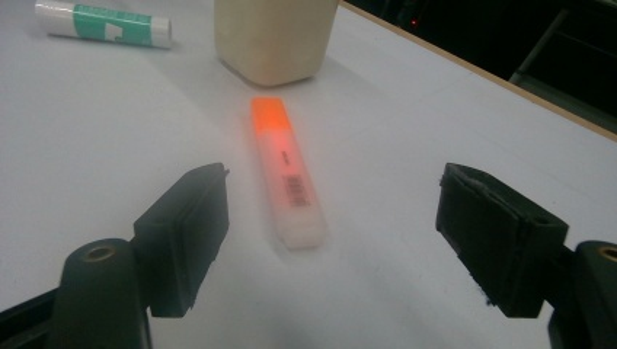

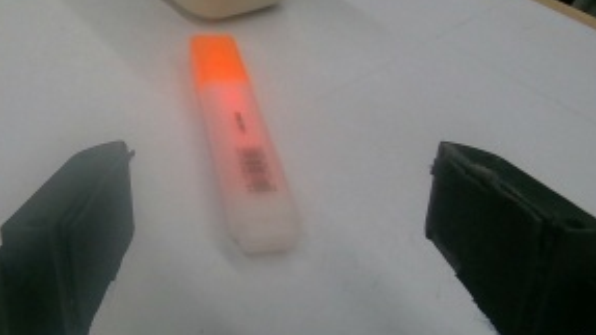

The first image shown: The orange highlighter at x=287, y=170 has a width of 0.9 inches.
